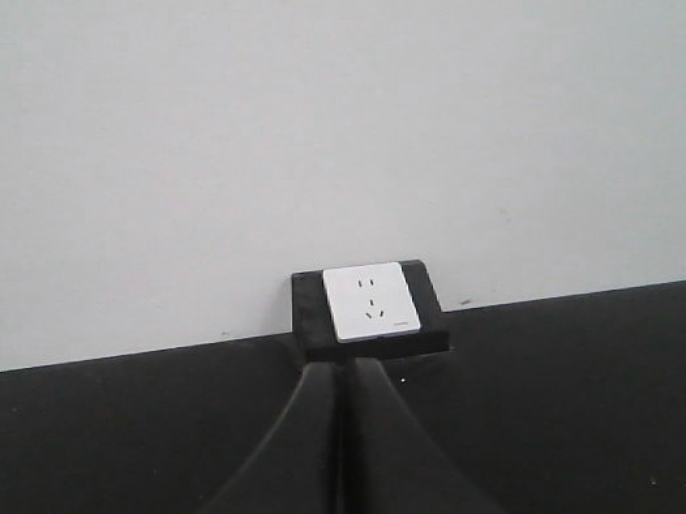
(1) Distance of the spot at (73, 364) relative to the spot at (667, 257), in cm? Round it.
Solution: 69 cm
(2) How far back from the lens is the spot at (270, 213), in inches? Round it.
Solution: 26 in
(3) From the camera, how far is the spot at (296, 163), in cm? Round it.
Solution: 64 cm
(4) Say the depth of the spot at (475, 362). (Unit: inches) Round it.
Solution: 25 in
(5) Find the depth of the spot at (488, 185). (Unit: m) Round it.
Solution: 0.70 m
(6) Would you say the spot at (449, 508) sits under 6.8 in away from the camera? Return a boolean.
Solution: True
